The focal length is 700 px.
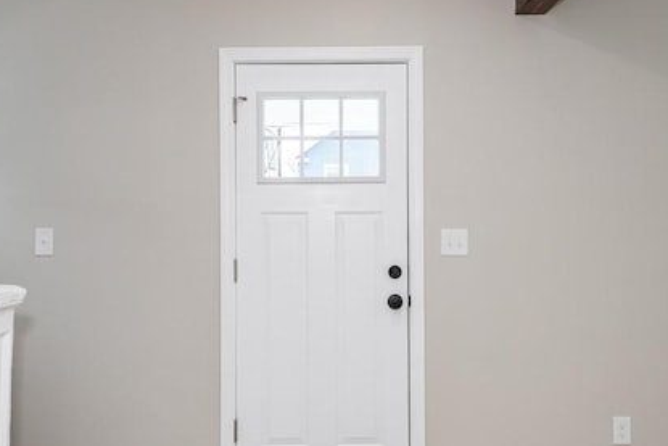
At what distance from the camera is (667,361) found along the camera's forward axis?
10.1 ft

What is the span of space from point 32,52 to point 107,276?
3.40ft

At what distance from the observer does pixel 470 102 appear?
10.1 ft

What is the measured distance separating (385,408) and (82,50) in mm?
2070

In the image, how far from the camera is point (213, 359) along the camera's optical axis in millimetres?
3054

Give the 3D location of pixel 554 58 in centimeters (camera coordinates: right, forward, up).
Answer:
(97, 310, 72)

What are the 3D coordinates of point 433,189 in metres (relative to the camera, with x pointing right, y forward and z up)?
(0.44, 3.08, 0.15)

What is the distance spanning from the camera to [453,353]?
308 centimetres

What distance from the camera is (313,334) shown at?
10.2 ft

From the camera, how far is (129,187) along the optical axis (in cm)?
304

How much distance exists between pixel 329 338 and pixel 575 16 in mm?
1789

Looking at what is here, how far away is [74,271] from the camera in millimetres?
3031

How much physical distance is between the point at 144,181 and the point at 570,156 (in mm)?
1880

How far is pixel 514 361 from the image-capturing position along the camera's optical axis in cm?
309

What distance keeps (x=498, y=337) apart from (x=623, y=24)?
4.86 ft

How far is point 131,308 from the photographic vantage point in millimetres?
3043

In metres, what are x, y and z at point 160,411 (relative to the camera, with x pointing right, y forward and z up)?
(-0.77, 3.04, -0.83)

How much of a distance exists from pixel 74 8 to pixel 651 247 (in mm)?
2739
